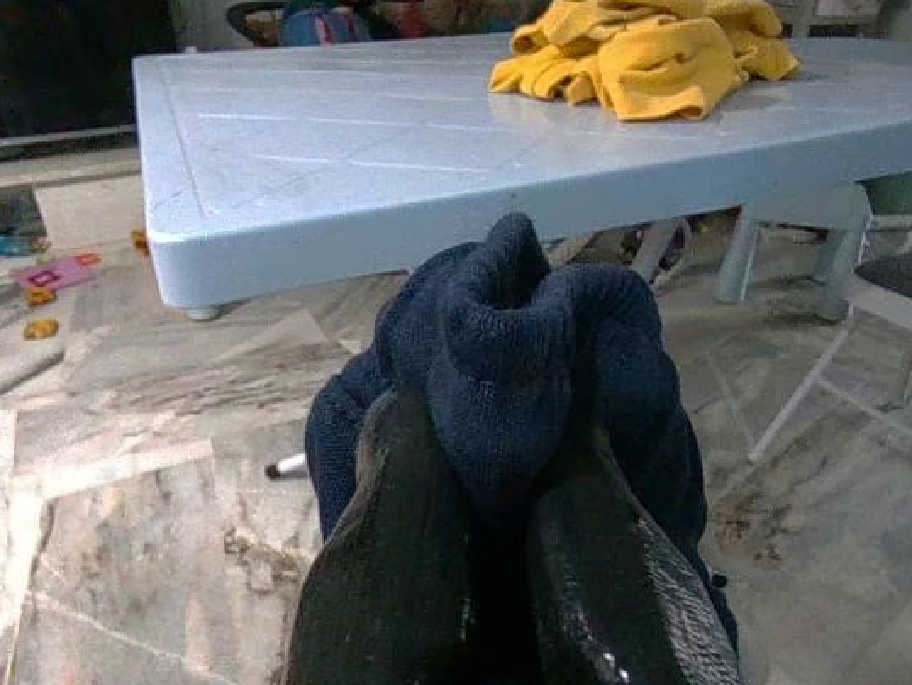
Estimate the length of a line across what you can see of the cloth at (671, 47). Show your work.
Actual size ~ 25.5 cm
Endpoints: (512, 47), (785, 47)
Size in the image = 785 - 512 = 273 px
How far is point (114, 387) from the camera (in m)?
1.503
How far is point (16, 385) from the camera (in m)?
1.519
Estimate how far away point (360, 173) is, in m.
0.451
